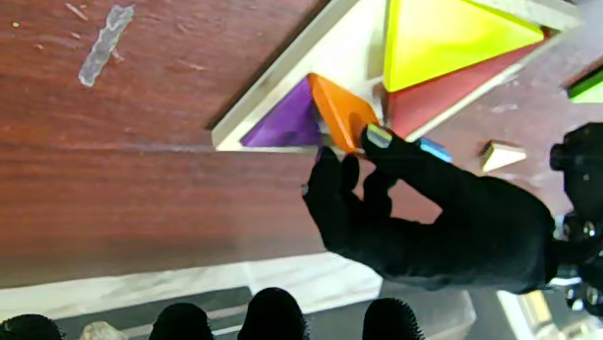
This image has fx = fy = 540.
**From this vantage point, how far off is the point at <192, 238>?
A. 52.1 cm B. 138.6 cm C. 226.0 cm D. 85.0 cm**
A

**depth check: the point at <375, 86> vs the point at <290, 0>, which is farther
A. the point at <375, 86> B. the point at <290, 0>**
A

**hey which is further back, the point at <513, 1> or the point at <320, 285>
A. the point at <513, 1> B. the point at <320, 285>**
B

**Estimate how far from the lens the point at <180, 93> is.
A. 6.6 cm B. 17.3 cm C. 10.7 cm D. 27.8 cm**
D

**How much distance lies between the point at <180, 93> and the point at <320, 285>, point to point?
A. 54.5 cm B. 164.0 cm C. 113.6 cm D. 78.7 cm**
A

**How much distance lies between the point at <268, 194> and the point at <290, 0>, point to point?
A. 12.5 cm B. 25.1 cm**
B

